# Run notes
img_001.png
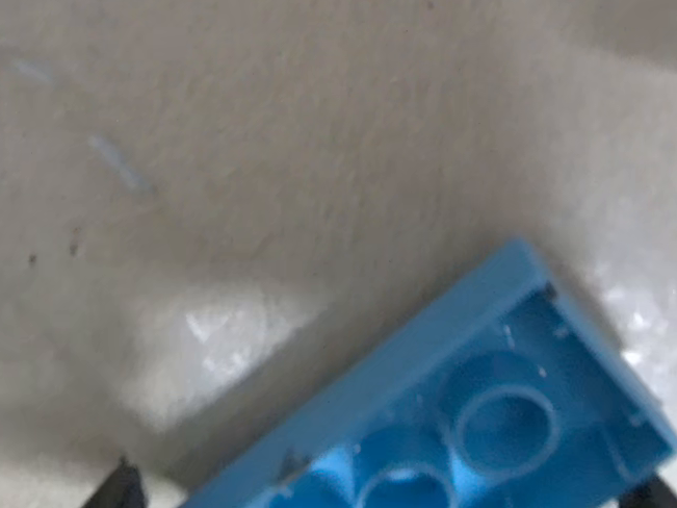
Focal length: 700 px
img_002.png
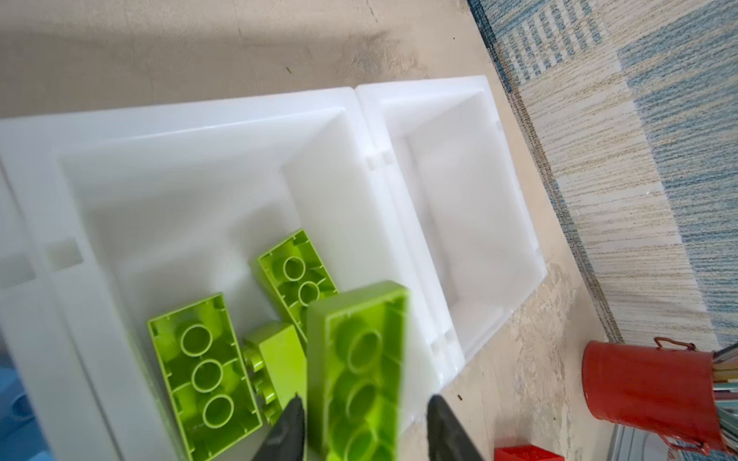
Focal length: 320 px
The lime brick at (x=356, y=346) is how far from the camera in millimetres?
91 mm
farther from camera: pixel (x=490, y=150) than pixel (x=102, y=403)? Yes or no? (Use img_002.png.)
yes
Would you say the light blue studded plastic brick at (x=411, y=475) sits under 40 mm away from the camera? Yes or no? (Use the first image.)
no
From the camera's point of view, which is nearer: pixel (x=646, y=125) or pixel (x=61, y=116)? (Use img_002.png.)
pixel (x=61, y=116)
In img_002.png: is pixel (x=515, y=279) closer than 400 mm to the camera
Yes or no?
yes
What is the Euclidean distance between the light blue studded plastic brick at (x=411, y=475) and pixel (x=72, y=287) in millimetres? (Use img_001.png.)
48 mm
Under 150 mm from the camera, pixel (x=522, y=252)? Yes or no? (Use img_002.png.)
no
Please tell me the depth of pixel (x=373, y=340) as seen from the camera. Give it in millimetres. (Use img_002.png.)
92 mm
